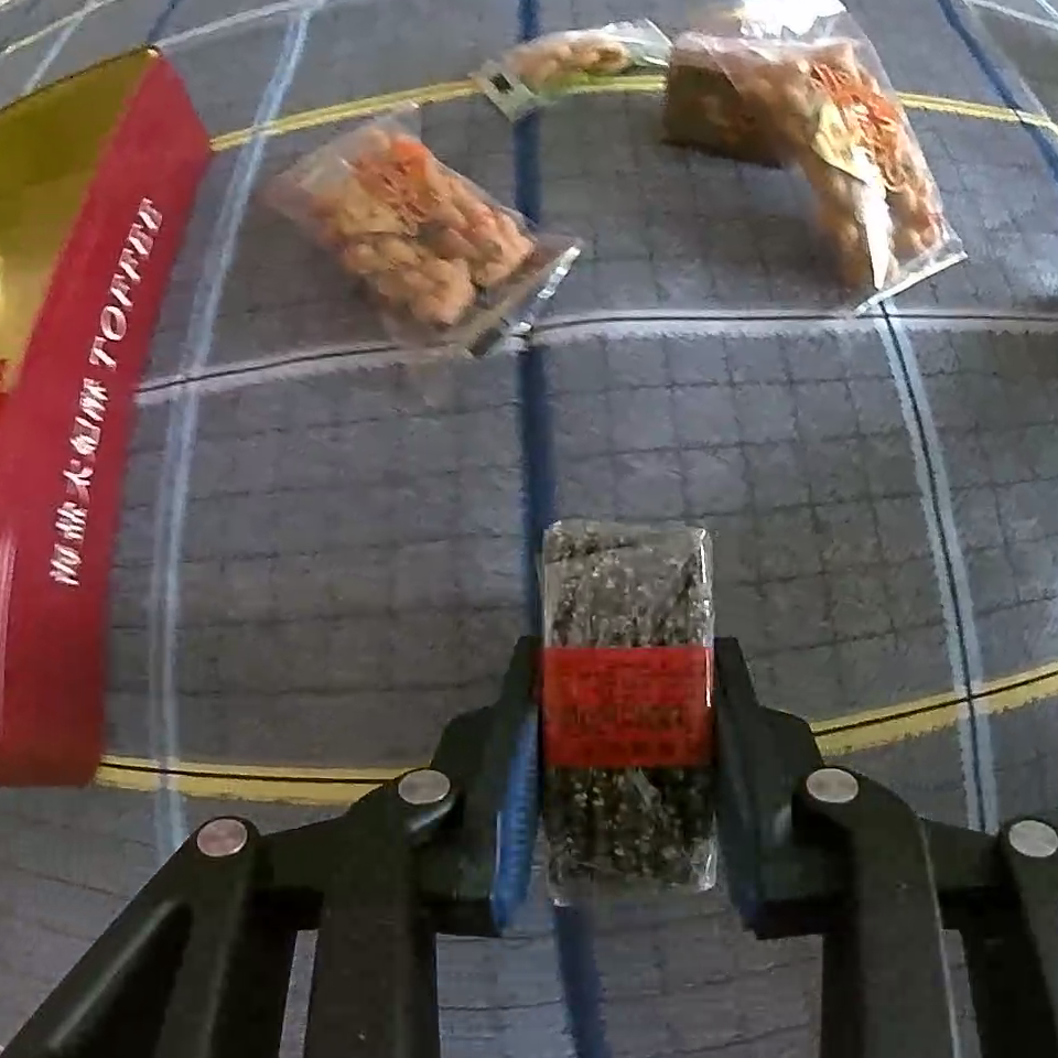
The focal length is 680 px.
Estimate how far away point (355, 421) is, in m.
0.164
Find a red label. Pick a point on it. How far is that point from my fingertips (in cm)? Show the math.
Where the fingertips would meet: at (628, 662), depth ≈ 13.1 cm
Red label: at (617, 708), depth ≈ 10.0 cm
Ahead = object depth - fingertip depth = 10.0 - 13.1 = -3.1 cm
Right of the fingertips ≈ -0.2 cm
Down from the fingertips ≈ -0.1 cm
Straight-line distance = √(ahead² + right² + down²) = √((-3.1)² + (-0.2)² + (-0.1)²) = 3.1 cm
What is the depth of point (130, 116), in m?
0.142
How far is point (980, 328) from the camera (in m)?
0.185
